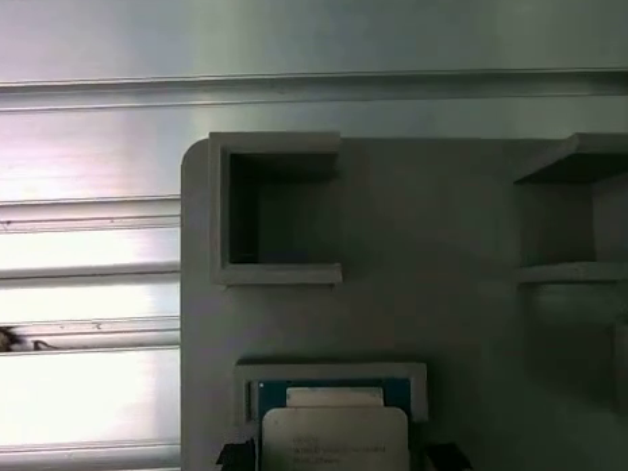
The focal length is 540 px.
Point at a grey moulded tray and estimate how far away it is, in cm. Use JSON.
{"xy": [609, 203], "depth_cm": 16.5}
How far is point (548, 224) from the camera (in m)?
0.174
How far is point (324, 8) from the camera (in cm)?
18.1
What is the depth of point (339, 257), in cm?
17.2
